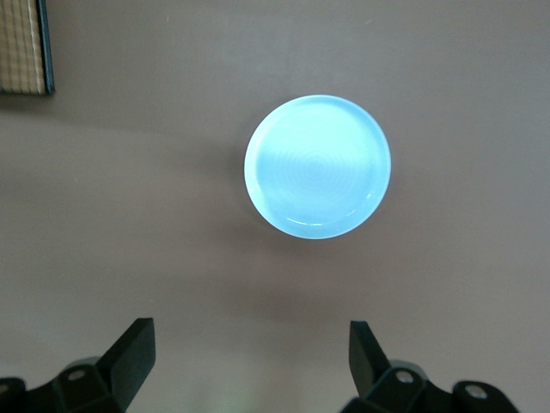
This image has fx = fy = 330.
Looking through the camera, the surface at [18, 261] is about 0.488 m away.
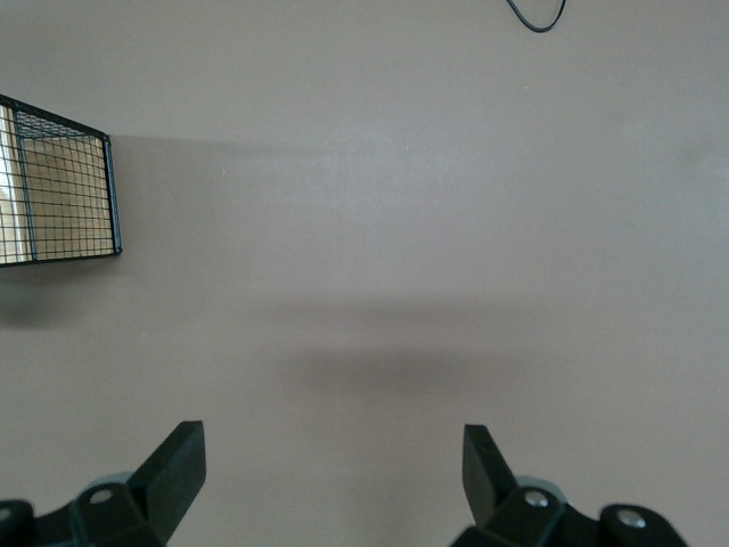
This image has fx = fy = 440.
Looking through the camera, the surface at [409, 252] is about 0.572 m away.
